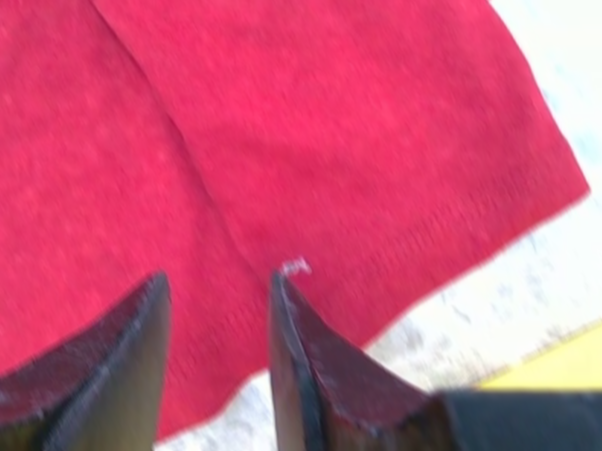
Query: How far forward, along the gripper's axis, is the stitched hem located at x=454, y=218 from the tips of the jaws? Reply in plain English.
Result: The fingertips would draw even with the stitched hem located at x=454, y=218 after a forward move of 0.062 meters.
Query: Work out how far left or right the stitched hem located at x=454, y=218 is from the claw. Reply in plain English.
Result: In the left-right direction, the stitched hem located at x=454, y=218 is displaced from the claw by 0.087 meters right.
